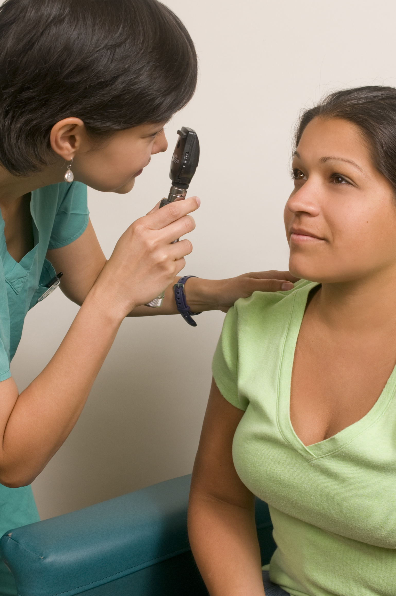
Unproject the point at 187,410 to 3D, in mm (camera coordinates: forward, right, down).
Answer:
(1864, -29, 313)

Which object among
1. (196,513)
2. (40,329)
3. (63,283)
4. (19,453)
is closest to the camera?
(19,453)

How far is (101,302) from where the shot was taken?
1000mm

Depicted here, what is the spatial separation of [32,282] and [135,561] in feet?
1.73

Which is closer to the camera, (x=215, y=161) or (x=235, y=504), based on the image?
(x=235, y=504)

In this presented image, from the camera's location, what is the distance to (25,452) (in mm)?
970

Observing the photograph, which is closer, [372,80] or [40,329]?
[372,80]

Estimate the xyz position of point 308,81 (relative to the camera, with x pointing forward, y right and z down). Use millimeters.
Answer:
(1593, 269, -525)

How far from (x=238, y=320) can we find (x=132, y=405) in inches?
32.7

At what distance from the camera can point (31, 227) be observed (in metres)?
1.22

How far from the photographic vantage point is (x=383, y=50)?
1538mm

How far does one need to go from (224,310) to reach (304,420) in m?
0.34

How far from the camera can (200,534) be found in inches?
44.0

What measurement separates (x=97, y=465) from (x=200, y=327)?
54cm

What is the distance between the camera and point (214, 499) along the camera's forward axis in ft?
3.81

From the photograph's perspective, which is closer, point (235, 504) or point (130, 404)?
point (235, 504)

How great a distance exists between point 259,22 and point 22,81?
86 cm

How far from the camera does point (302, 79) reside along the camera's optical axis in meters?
1.60

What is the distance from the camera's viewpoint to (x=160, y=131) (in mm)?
1022

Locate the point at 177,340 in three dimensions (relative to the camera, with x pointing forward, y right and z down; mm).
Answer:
(1802, -56, 113)

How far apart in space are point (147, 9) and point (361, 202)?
410 mm

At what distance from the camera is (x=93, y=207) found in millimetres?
1739

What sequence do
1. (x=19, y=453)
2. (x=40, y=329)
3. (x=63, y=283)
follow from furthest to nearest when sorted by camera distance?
(x=40, y=329) > (x=63, y=283) > (x=19, y=453)
